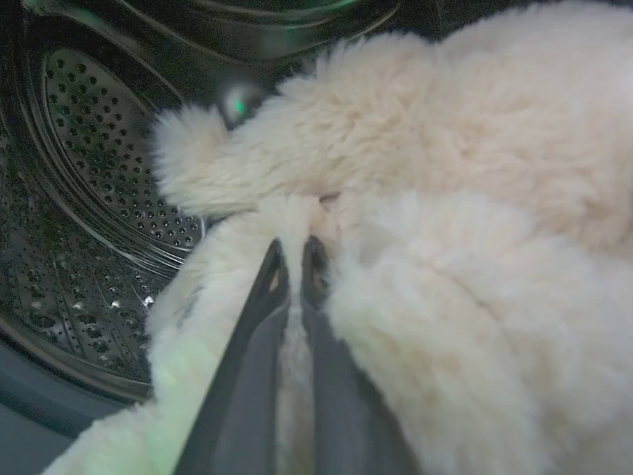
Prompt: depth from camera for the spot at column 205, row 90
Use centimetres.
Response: roughly 39.3 centimetres

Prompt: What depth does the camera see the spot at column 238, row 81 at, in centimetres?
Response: roughly 39.4 centimetres

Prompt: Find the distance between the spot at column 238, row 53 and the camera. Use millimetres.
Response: roughly 378 millimetres

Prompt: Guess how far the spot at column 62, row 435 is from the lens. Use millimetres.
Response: roughly 168 millimetres

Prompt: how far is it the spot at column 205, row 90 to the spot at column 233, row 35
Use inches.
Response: roughly 2.8 inches

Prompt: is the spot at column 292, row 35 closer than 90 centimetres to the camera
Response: yes

